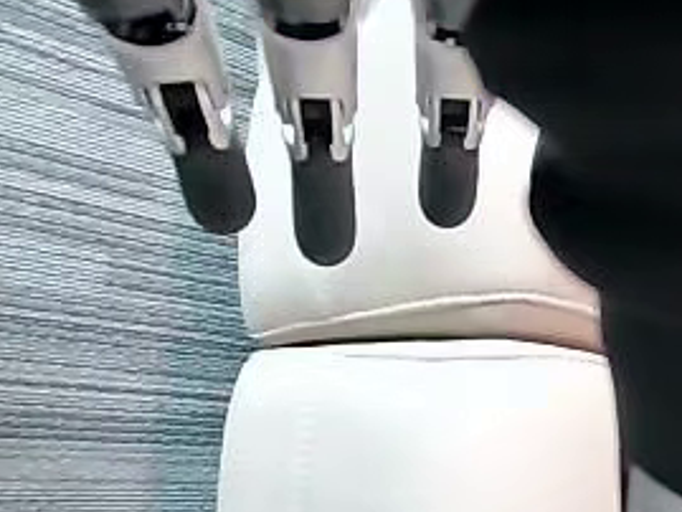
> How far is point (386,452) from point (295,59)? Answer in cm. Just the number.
26.5
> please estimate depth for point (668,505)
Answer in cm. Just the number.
6.7
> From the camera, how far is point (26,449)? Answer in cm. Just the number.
59.7
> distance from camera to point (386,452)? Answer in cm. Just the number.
37.7
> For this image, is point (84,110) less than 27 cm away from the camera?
no
